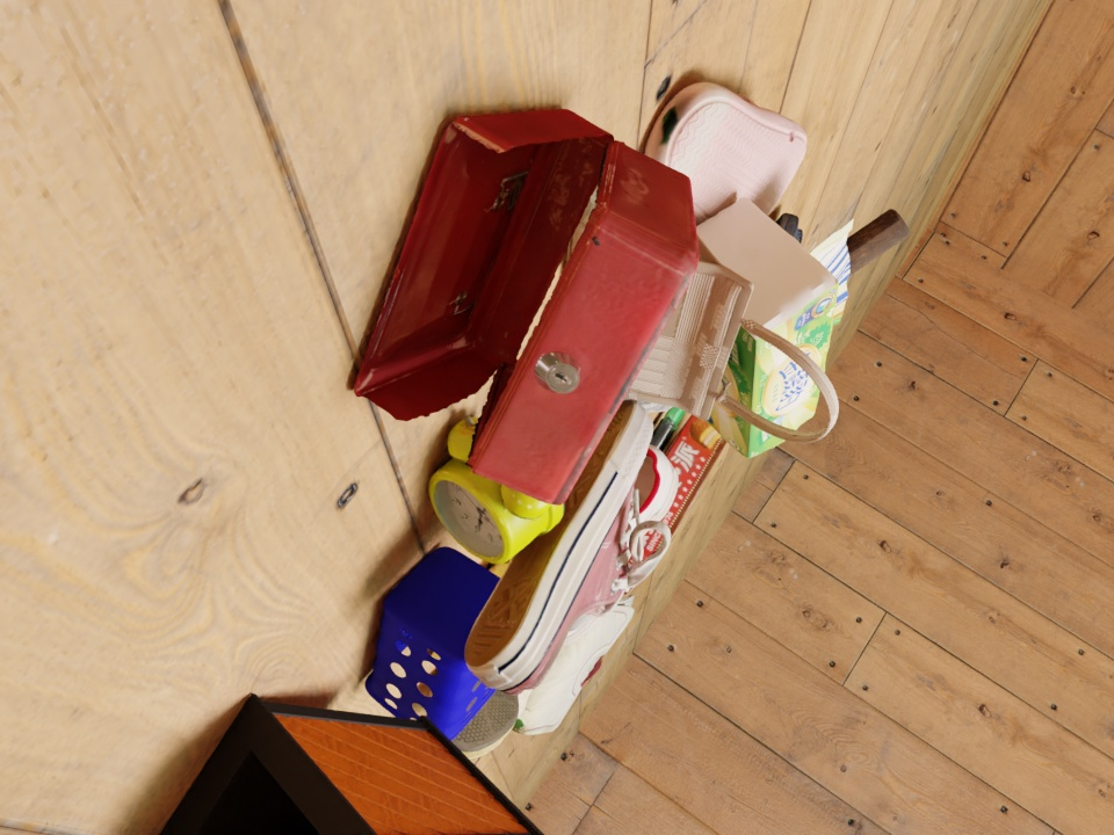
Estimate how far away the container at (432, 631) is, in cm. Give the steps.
Edges: (447, 547), (447, 738)
Real size ≈ 14.4 cm
Apparent size = 738 − 547 = 191 px
Focal length ≈ 1060 px
Distance = focal length × real size / apparent size = 1060 × 14.4 / 191 = 79.9 cm
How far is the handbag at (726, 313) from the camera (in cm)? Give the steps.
Edges: (748, 195), (661, 406)
Real size ≈ 15.2 cm
Apparent size = √((748 − 661)² + (406 − 195)²) = 228 px
Distance = focal length × real size / apparent size = 1060 × 15.2 / 228 = 70.7 cm
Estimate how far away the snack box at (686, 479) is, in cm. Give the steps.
Edges: (707, 421), (640, 544)
Real size ≈ 17.7 cm
Apparent size = √((707 − 640)² + (544 − 421)²) = 140 px
Distance = focal length × real size / apparent size = 1060 × 17.7 / 140 = 134.0 cm
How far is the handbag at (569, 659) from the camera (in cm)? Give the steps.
Edges: (624, 599), (527, 735)
Real size ≈ 20.8 cm
Apparent size = √((624 − 527)² + (735 − 599)²) = 167 px
Distance = focal length × real size / apparent size = 1060 × 20.8 / 167 = 132.0 cm
